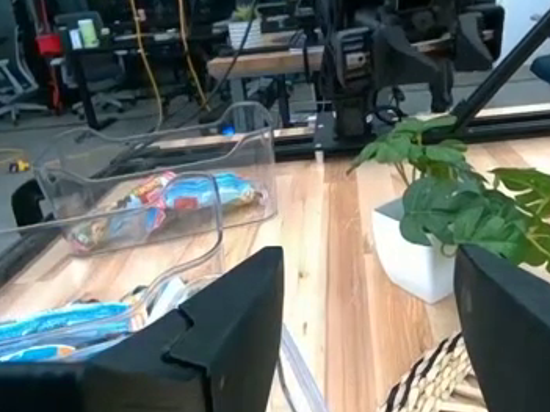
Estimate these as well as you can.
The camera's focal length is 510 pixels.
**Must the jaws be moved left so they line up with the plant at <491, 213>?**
no

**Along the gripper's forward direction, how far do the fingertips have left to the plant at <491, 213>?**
It's 21.2 centimeters.

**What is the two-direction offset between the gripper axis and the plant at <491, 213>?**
Move the gripper 9.8 centimeters to the right and 7.9 centimeters down.

